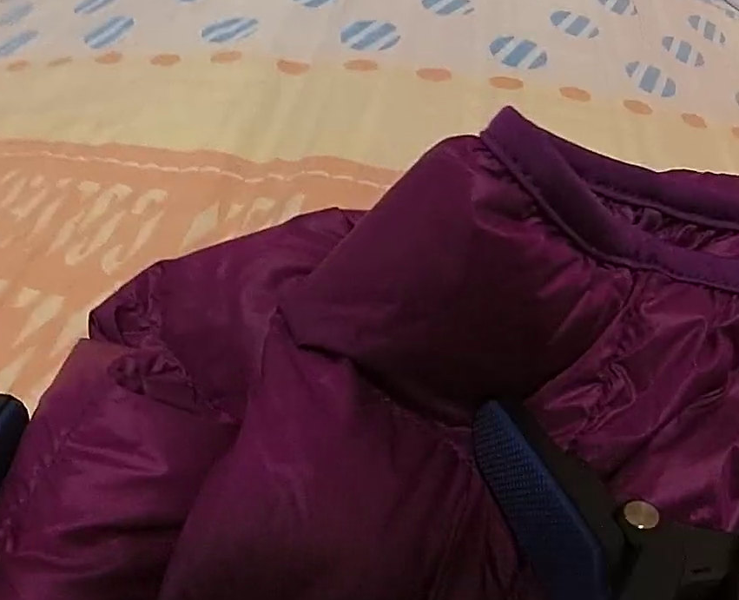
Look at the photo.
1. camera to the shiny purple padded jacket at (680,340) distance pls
10.3 centimetres.
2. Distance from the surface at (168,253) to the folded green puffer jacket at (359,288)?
Not in this picture.
